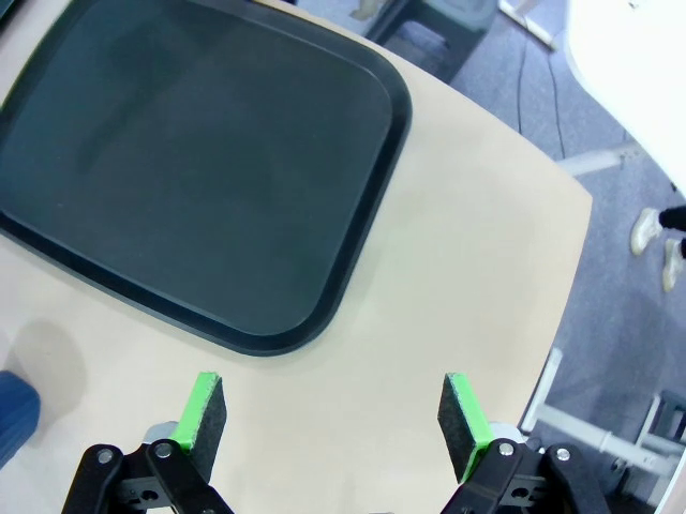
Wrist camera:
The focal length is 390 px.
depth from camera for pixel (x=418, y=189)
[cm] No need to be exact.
33
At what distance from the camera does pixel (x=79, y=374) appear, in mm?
257
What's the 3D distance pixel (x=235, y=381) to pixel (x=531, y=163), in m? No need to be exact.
0.35
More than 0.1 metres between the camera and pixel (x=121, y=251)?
yes
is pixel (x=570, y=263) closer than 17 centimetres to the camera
no
